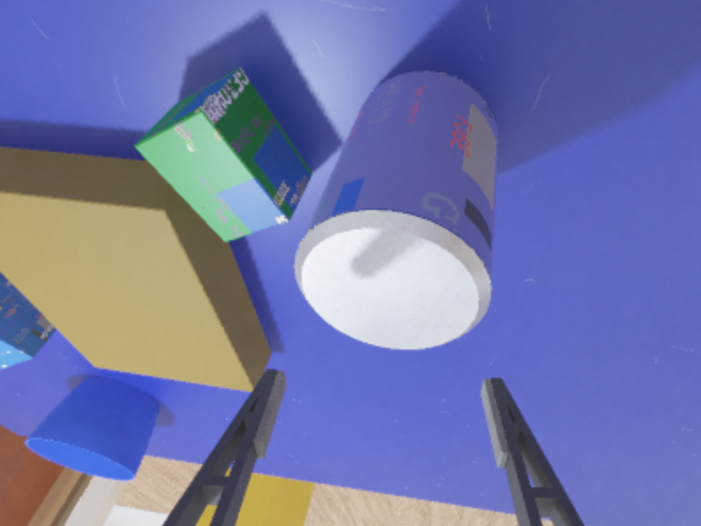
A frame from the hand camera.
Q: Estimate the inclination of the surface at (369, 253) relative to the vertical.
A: 90°.
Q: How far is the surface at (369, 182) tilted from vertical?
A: 0°.
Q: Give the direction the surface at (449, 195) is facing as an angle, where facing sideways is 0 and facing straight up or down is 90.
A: 0°.
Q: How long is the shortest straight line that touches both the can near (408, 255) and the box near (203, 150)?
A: 33 mm.
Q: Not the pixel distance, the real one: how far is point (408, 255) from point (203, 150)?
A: 126 mm.
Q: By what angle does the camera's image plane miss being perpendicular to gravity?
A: 47°.
